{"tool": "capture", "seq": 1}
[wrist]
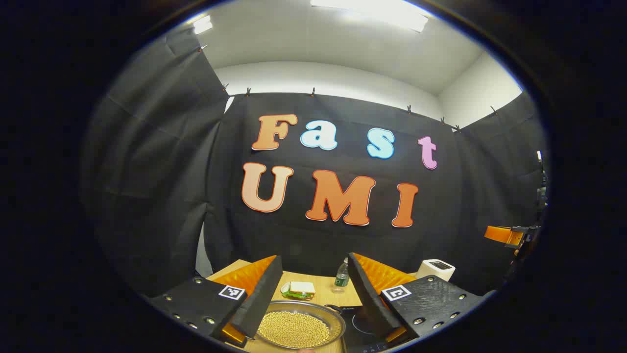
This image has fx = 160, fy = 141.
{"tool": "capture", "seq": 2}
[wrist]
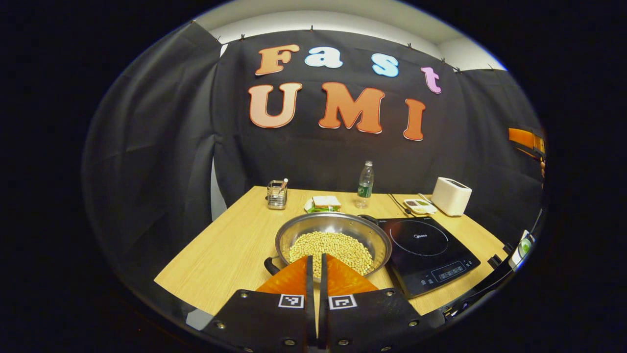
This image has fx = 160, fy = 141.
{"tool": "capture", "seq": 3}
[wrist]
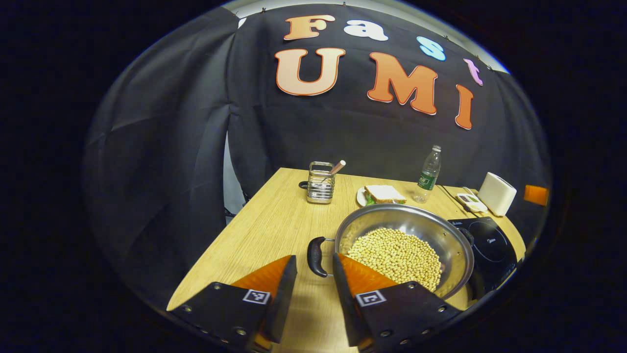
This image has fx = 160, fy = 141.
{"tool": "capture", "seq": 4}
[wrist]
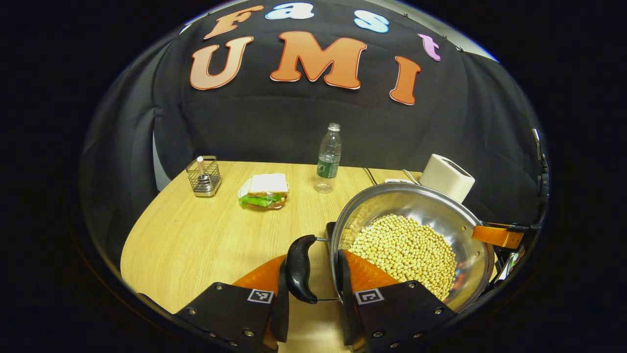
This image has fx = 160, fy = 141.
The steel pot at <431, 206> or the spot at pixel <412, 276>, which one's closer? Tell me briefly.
The spot at pixel <412, 276>, it seems.
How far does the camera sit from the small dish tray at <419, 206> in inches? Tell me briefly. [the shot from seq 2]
About 24 inches from the camera.
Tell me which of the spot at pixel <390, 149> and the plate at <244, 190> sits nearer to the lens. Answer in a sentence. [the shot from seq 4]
That would be the plate at <244, 190>.
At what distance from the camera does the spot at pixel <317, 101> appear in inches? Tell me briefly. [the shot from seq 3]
24 inches from the camera.
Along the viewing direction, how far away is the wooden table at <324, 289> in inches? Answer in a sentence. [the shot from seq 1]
Its depth is about 23 inches.
